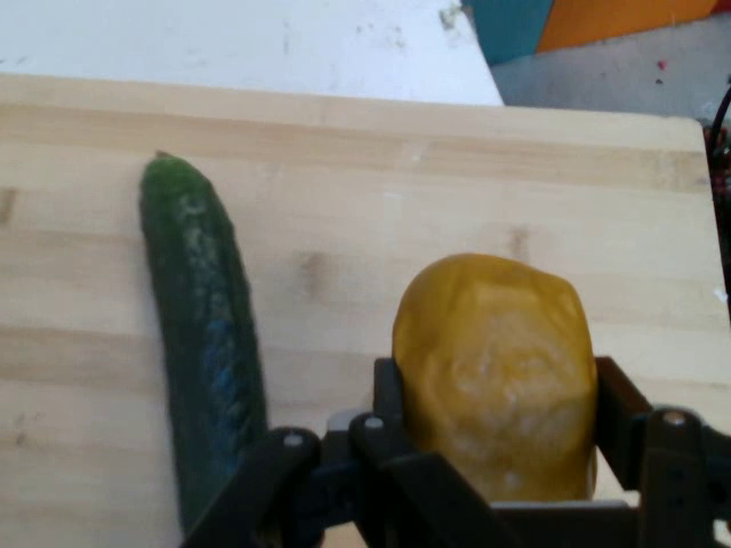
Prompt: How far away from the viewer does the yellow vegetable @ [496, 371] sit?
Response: 15.9 cm

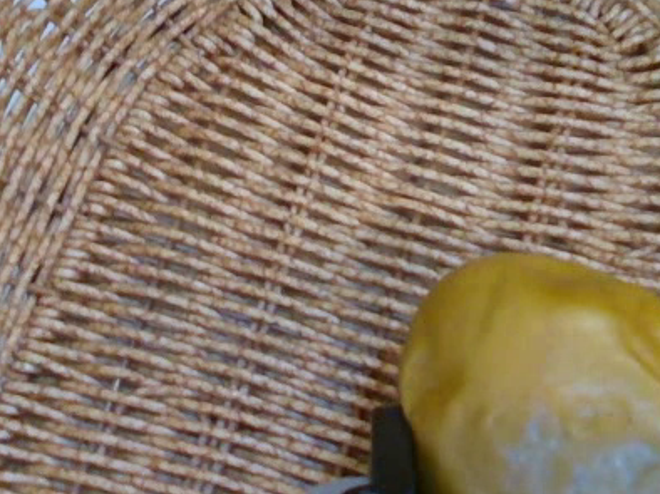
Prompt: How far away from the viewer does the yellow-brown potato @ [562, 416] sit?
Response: 15.7 cm

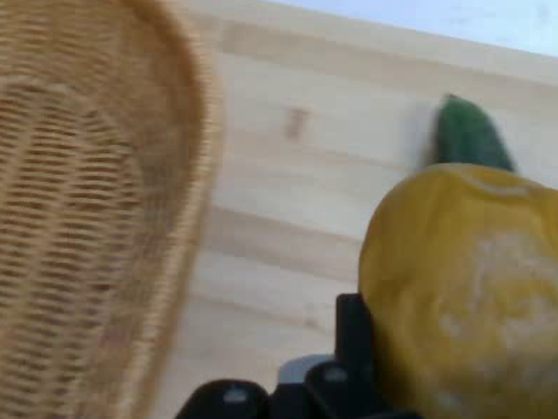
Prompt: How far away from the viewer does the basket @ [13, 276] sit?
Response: 41.8 cm

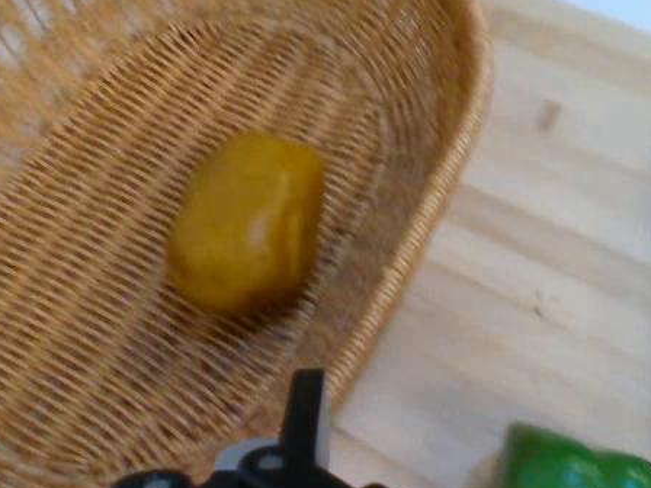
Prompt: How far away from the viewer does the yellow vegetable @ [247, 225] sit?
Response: 36.8 cm

